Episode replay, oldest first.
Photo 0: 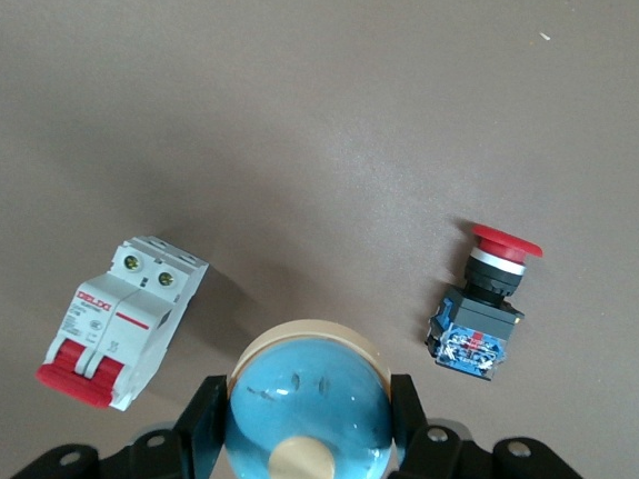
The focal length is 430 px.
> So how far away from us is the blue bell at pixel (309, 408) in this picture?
0.131 m
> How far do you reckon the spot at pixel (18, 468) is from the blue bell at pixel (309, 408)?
0.234 m
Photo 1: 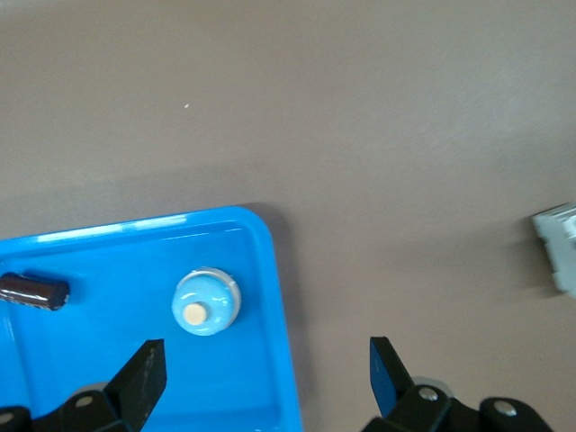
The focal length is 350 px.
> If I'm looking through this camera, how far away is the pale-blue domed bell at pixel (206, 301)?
0.316 m
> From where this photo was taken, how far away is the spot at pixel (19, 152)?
0.364 m
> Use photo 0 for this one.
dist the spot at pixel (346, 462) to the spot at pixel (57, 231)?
0.204 m
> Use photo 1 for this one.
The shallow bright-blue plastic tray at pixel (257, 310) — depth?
0.350 m
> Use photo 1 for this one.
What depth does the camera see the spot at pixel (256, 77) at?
0.329 m
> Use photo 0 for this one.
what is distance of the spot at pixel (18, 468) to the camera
0.261 m
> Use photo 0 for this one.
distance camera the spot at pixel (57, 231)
0.243 m
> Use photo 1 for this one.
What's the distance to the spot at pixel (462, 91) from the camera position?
0.310 m
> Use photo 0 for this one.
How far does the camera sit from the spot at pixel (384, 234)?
0.245 m
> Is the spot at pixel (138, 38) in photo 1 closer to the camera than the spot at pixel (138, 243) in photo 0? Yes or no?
No
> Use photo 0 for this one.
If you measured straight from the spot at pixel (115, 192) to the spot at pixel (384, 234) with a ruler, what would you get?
0.151 m
